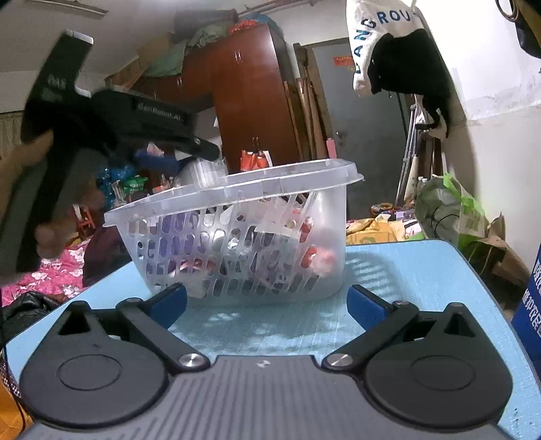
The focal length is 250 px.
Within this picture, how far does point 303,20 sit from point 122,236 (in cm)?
325.9

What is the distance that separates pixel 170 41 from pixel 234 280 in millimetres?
3405

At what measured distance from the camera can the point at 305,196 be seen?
209 millimetres

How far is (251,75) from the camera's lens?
2.22 meters

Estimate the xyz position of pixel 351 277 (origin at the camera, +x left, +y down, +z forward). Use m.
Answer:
(-0.097, 0.061, 0.280)

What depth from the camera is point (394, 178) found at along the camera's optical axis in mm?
2367

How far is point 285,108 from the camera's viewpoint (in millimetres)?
2228

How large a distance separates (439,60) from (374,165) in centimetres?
165.5

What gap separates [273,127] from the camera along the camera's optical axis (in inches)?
91.59

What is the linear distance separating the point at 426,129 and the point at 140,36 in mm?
3733

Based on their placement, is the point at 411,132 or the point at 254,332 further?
the point at 411,132

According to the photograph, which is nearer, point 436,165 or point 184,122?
point 184,122

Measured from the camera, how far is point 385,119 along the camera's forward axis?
7.310 feet

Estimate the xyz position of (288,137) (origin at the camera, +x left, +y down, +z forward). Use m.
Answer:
(-0.197, -0.843, 2.306)

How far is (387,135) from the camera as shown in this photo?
2.27 metres

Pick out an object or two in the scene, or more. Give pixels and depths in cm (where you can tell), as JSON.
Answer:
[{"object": "blue table", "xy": [423, 288], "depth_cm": 22.0}, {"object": "green bag", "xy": [450, 210], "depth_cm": 71.6}, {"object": "clear plastic basket", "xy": [237, 237]}]

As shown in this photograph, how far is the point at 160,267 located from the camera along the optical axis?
0.871ft

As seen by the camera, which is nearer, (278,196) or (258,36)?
(278,196)
